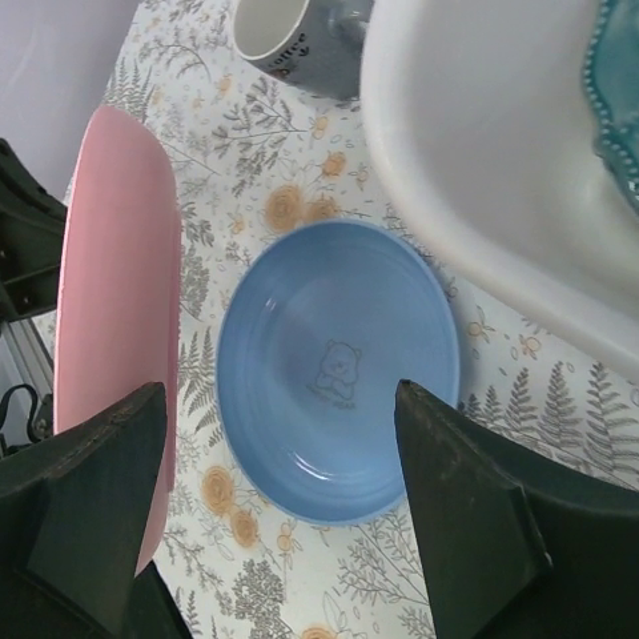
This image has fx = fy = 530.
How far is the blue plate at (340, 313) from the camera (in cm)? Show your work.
Physical size ~ 19.9 cm
Edges: (263, 494), (404, 242)
Size in pixels = sqrt((404 - 263)**2 + (494 - 242)**2) = 289 px
Depth = focal length * physical size / size in pixels = 530 * 19.9 / 289 = 36.5 cm
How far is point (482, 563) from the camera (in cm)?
8.5
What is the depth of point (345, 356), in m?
0.359
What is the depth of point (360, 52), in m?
0.341
